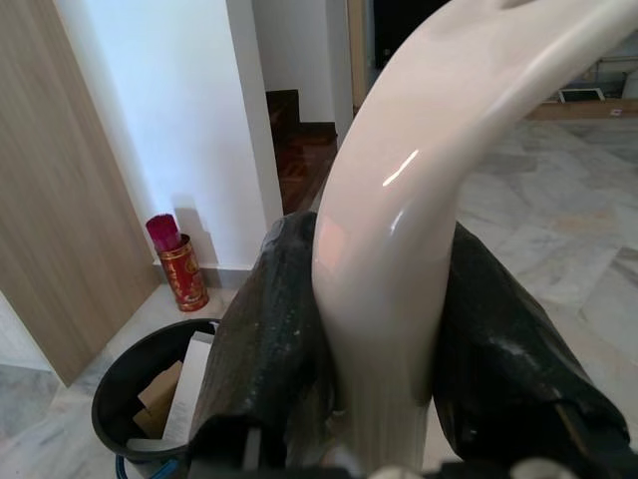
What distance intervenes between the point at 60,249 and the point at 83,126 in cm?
33.1

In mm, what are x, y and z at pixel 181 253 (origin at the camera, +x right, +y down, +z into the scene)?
(-393, 55, 1153)

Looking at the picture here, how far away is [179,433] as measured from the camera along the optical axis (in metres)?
0.770

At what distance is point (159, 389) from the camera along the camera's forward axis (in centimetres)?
80.4

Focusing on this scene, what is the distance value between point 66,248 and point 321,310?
115.1cm

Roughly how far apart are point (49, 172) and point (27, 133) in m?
0.098

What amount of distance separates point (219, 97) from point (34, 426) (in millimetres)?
918

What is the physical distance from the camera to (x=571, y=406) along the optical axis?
0.075 m

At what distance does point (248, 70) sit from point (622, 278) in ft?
3.914

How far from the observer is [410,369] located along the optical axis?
0.216 ft

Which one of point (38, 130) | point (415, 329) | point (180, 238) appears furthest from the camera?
point (180, 238)

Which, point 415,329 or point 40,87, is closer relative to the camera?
point 415,329

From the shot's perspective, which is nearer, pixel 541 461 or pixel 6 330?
pixel 541 461

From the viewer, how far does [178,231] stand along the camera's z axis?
1153 millimetres

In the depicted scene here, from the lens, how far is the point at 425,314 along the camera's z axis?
0.061 metres

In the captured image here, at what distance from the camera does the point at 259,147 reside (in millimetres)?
1097

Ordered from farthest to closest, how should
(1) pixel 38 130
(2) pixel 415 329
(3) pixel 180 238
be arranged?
(3) pixel 180 238 > (1) pixel 38 130 > (2) pixel 415 329

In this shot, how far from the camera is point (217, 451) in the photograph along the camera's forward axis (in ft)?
0.237

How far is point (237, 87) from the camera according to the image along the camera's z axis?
0.981 meters

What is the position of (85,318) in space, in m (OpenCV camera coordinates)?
(-0.632, 0.227, 1.080)

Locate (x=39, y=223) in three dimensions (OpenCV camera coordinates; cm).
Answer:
(-66.2, -2.8, 94.5)

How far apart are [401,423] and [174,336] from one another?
840 mm
